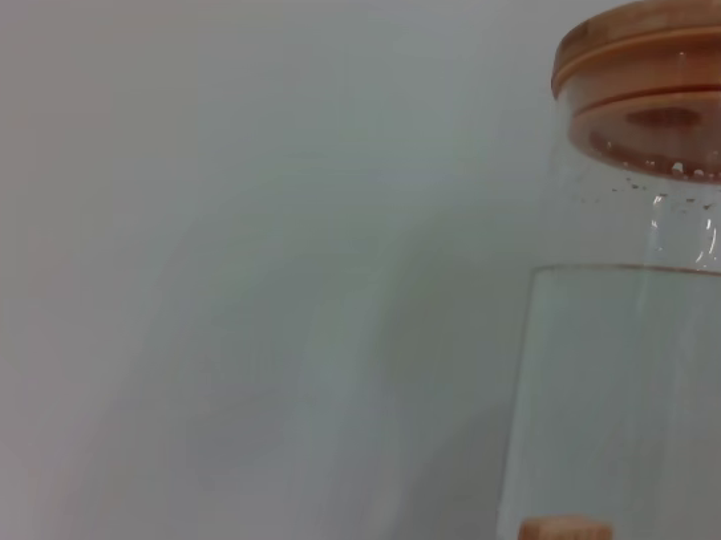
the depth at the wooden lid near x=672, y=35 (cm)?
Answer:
27.1 centimetres
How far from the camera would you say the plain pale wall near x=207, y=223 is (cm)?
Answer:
42.0 centimetres
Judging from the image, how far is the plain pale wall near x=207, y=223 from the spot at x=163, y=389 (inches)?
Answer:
3.5 inches
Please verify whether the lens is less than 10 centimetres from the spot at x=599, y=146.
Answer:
no
